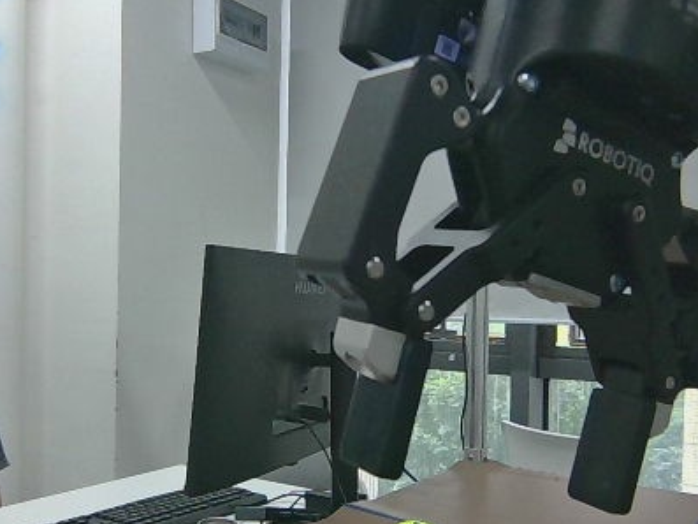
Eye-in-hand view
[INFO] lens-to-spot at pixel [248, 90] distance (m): 2.77
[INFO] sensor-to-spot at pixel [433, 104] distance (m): 0.21
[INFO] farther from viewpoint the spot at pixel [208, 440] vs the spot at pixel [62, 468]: spot at pixel [62, 468]
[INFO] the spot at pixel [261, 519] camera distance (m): 1.22
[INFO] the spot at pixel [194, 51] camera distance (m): 2.54
